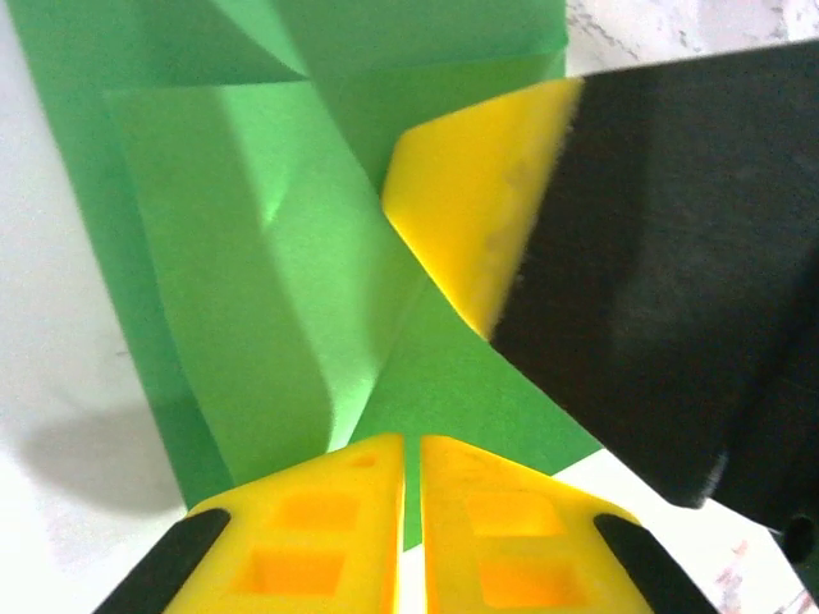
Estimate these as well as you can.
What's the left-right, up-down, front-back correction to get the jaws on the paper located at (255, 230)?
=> left: 26mm, then up: 43mm, then forward: 9mm
